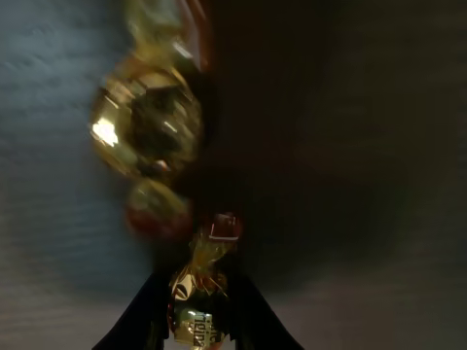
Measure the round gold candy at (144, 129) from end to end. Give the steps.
Actual size ≈ 2.2 cm
Endpoints: (130, 175), (165, 69)
Size in the image = √((165 - 130)² + (175 - 69)²) = 112 px
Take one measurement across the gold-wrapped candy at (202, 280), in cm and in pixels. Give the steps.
Actual size ≈ 1.4 cm
Endpoints: (174, 277), (227, 283)
Size in the image = √((227 - 174)² + (283 - 277)²) = 53 px
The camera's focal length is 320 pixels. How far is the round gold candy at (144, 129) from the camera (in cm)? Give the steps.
Distance = focal length · actual size / size in the image = 320 · 2.2 / 112 = 6.3 cm
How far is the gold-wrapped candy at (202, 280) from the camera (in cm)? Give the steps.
Distance = focal length · actual size / size in the image = 320 · 1.4 / 53 = 8.5 cm
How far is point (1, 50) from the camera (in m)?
0.067
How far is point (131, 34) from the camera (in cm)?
6.7
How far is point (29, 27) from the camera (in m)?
0.066
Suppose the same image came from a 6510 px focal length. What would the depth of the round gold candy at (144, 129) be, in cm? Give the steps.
Distance = focal length · actual size / size in the image = 6510 · 2.2 / 112 = 127.9 cm
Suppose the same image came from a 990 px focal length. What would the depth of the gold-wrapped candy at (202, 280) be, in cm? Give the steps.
Distance = focal length · actual size / size in the image = 990 · 1.4 / 53 = 26.2 cm
